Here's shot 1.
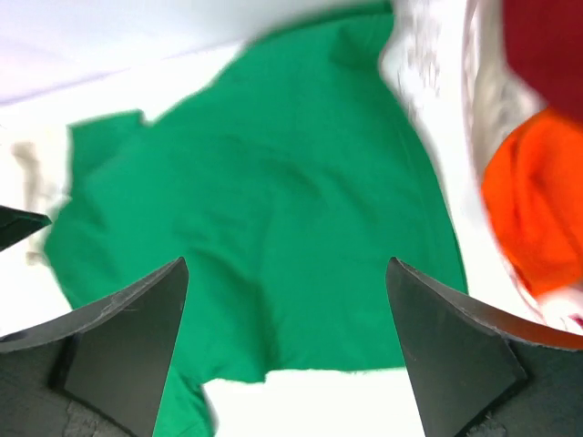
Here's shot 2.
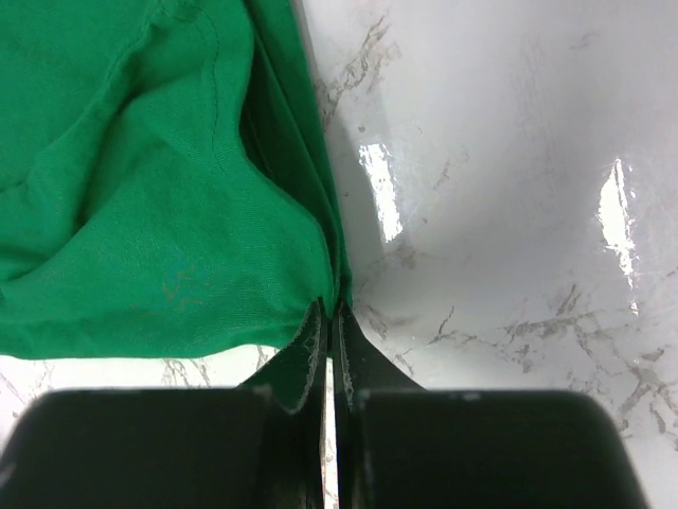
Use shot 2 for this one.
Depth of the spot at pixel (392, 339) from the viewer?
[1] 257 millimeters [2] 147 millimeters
2
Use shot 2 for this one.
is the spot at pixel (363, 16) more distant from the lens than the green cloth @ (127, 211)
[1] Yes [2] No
2
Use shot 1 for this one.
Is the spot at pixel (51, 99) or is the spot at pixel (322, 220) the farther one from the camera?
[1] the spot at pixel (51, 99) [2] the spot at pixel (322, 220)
1
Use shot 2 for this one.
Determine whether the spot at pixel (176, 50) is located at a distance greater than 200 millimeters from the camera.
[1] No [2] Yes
1
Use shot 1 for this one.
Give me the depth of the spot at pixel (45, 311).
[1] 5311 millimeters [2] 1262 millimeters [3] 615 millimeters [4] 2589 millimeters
3
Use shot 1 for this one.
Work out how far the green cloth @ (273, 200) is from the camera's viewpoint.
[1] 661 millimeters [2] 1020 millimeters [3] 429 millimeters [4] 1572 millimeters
3
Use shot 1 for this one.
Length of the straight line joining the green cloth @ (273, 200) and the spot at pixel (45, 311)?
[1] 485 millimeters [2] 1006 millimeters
1
